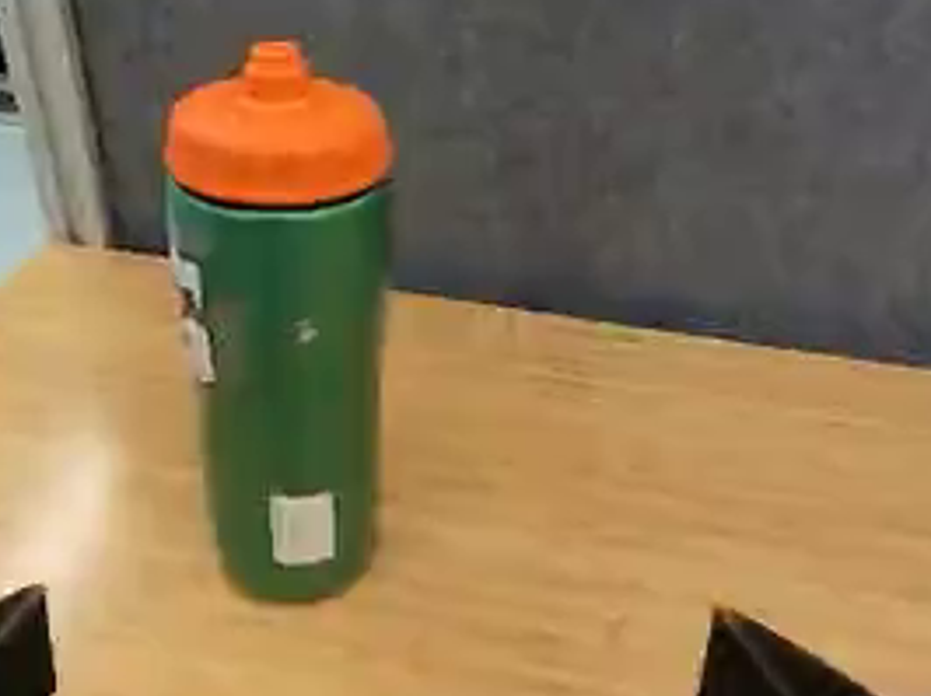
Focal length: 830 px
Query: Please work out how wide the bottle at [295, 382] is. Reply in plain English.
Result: The bottle at [295, 382]: about 6.6 cm.
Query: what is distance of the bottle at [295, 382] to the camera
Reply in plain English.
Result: Maybe 28.2 cm.
